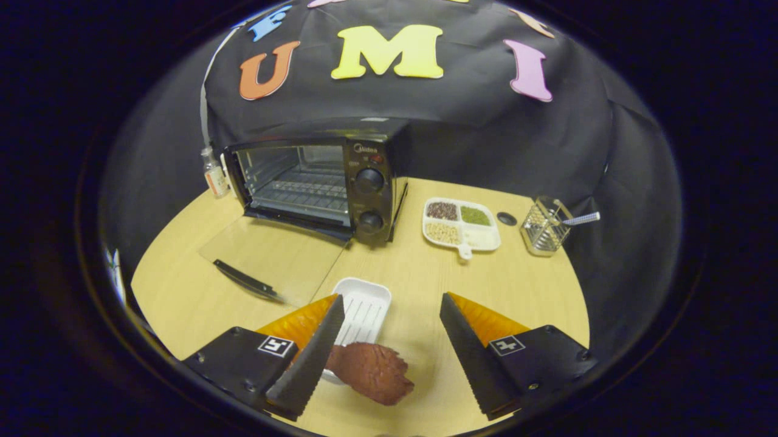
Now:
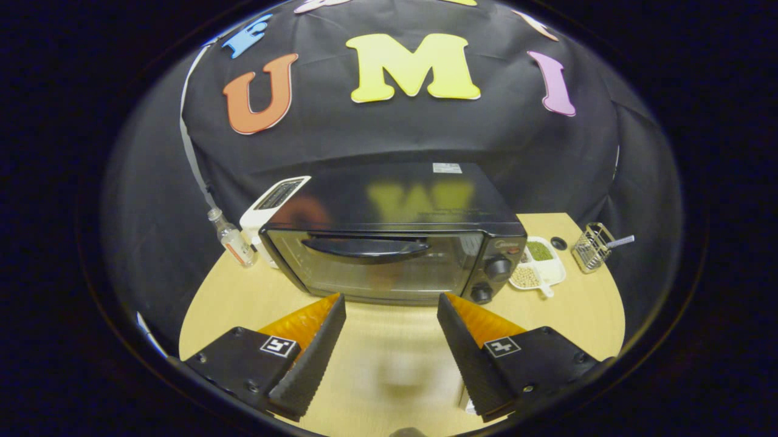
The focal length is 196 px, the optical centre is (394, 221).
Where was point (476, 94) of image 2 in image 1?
[439, 74]
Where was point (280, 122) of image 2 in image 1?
[275, 92]
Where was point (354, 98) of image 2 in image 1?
[332, 75]
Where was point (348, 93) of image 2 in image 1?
[329, 71]
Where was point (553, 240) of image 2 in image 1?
[501, 215]
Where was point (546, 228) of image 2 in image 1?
[497, 203]
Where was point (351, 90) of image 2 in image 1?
[332, 69]
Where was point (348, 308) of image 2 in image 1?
[269, 228]
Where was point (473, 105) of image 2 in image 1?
[435, 83]
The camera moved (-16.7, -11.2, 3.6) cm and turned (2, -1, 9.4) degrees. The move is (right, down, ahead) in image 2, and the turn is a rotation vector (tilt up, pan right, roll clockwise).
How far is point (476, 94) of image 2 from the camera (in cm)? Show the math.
Match in image 1: (439, 74)
Lens distortion: too large to triangulate
Estimated depth ≈ 39.0 cm
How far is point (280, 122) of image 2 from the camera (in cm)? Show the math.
Match in image 1: (275, 92)
Lens distortion: too large to triangulate
Estimated depth ≈ 44.1 cm
